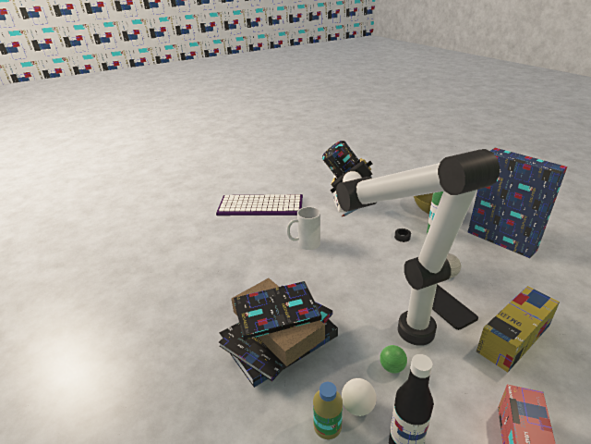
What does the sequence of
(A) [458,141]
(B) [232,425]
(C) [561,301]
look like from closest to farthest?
(B) [232,425] < (C) [561,301] < (A) [458,141]

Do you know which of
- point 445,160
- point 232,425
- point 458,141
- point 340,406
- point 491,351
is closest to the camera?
point 445,160

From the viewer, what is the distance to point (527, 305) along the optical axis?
0.90m

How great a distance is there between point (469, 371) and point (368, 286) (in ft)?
1.06

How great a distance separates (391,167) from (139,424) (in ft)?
4.31

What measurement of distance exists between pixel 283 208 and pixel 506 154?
2.324 ft

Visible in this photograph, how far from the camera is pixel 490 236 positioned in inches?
48.28

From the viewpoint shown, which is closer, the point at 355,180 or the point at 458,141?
the point at 355,180

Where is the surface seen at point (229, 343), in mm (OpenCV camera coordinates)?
(-146, 269, 892)

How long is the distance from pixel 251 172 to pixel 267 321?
95.9 cm

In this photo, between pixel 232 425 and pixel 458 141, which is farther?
pixel 458 141

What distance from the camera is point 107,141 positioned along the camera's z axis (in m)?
2.08

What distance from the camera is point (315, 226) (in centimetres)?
119.7

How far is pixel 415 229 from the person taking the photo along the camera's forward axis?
130.7cm

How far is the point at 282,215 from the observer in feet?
4.63

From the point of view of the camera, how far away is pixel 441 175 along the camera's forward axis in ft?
2.23

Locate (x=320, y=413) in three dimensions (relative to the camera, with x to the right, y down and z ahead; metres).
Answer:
(0.045, 0.335, 0.707)

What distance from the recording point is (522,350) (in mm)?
851

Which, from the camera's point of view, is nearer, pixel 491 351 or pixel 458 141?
pixel 491 351

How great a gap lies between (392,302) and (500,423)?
13.95 inches

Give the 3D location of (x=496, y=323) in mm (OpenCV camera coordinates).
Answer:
(430, 216, 862)

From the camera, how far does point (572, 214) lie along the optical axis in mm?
1349

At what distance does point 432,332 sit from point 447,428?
0.678 ft
